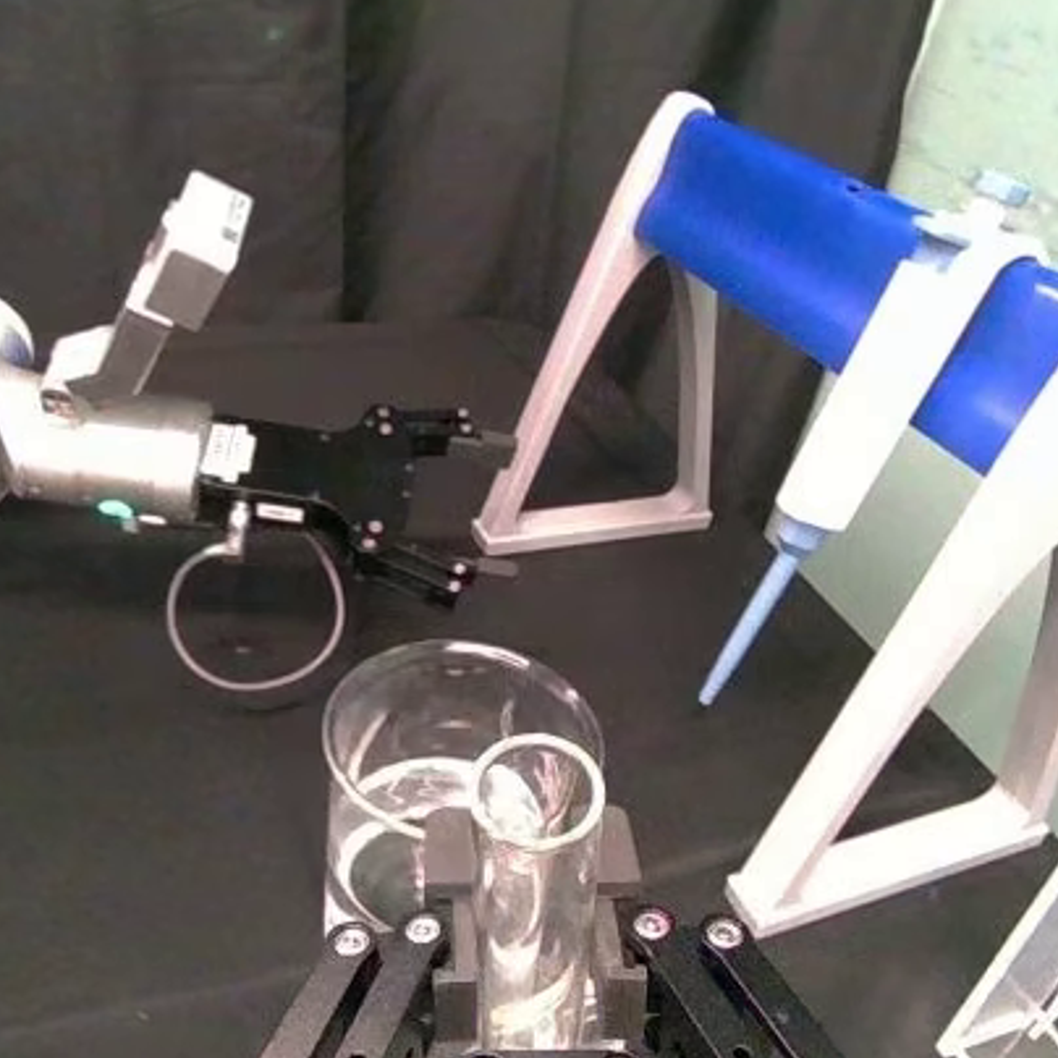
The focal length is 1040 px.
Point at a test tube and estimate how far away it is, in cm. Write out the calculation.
Location: (540, 797)
Edges: (475, 891), (595, 891)
Apparent size = 595 - 475 = 120 px
Actual size: about 1.6 cm
Distance = focal length * actual size / apparent size = 1040 * 1.6 / 120 = 13.9 cm
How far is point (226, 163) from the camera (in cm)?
82.7
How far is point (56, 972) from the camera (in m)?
0.389
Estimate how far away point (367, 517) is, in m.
0.470
